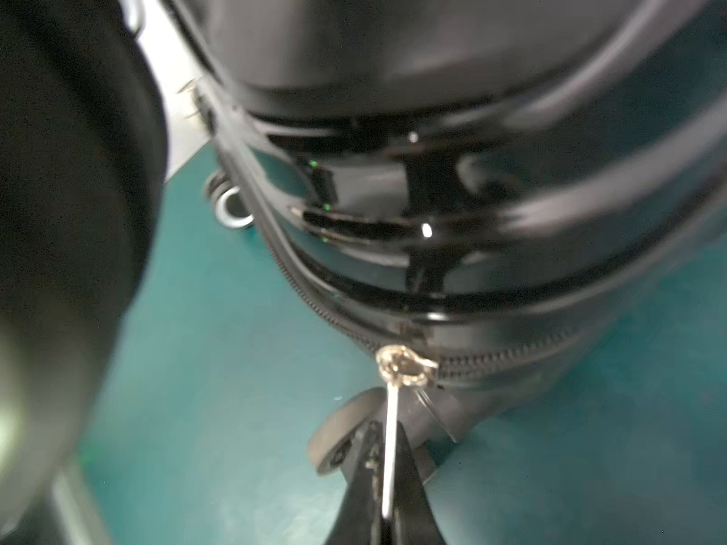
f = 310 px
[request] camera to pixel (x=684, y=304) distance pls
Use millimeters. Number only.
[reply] 188
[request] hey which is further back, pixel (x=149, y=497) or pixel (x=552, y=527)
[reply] pixel (x=149, y=497)
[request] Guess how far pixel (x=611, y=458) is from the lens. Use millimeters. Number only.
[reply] 163
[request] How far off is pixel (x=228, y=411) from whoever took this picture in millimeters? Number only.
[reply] 257
